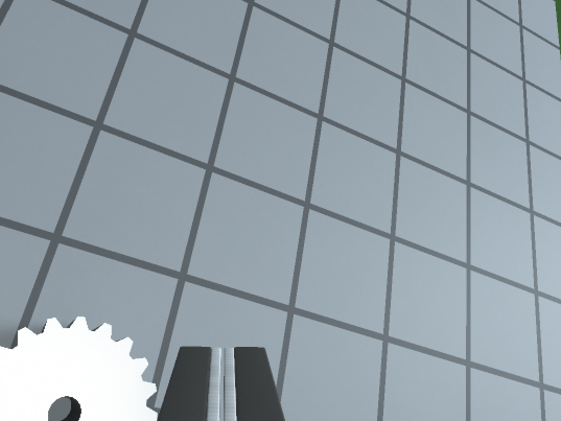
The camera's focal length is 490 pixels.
viewer distance to the gear at [52, 376]:
0.100 m.
the spot at [270, 98] camera range:
0.178 m.
far object the spot at [419, 283] vs the spot at [42, 195]:
The spot at [419, 283].
farthest of the spot at [241, 334] and the spot at [327, 185]:
The spot at [327, 185].
the spot at [447, 371] depth (from camera):
0.180 m.
